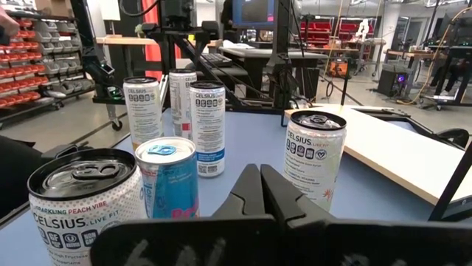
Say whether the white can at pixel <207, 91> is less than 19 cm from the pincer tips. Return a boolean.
false
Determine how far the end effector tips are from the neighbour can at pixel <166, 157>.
115 mm.
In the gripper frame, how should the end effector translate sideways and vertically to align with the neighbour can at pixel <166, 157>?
Left 71 mm, down 34 mm.
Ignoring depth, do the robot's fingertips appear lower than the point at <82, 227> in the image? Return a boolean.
False.
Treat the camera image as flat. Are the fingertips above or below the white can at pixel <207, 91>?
Below.
